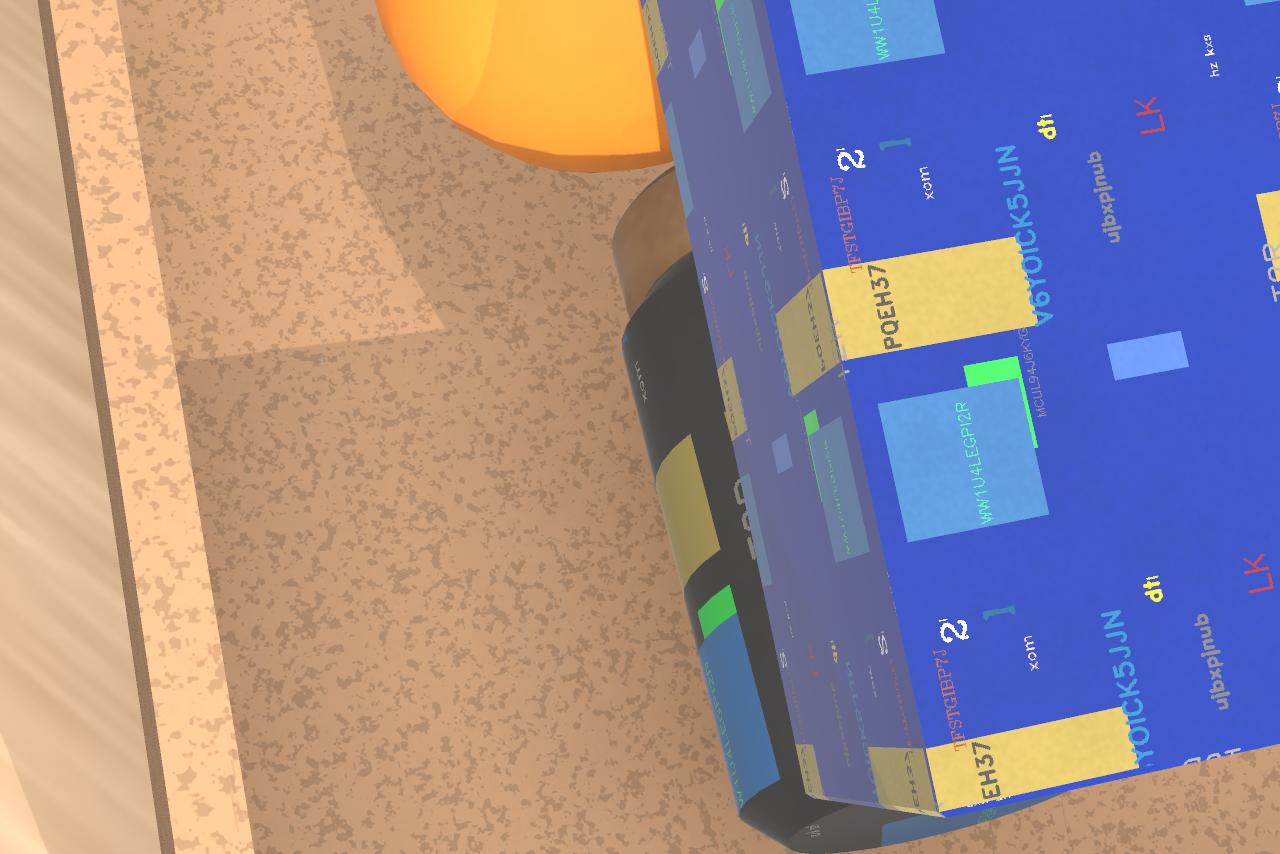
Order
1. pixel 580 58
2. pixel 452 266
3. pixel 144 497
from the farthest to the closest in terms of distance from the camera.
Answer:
pixel 452 266 → pixel 580 58 → pixel 144 497

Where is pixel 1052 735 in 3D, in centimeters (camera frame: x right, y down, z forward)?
(4.3, 3.2, 21.5)

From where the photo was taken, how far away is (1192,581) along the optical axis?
8.65 inches

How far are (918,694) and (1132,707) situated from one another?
23 mm

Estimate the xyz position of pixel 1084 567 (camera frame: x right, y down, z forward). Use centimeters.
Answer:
(4.7, 1.5, 21.8)

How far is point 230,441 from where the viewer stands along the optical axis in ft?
1.140

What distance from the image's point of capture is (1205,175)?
0.743ft

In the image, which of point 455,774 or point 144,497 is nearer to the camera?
point 144,497

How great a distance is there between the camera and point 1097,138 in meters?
0.225

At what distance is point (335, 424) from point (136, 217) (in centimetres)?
12.4

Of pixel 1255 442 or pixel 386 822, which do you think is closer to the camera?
pixel 1255 442

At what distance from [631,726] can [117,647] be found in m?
0.084

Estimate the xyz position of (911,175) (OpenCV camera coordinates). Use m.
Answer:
(0.029, -0.027, 0.222)

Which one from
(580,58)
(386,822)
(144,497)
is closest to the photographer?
(144,497)

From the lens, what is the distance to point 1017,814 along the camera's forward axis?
0.346 meters

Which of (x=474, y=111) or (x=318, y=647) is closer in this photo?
(x=474, y=111)

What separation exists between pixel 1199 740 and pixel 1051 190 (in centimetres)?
6.0

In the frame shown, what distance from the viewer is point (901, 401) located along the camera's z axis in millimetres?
218

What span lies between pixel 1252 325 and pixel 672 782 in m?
0.145

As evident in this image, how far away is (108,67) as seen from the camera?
0.781ft

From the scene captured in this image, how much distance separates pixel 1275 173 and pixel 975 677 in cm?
6.5

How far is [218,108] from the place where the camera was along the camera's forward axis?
37.4 centimetres

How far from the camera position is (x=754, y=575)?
0.303 meters
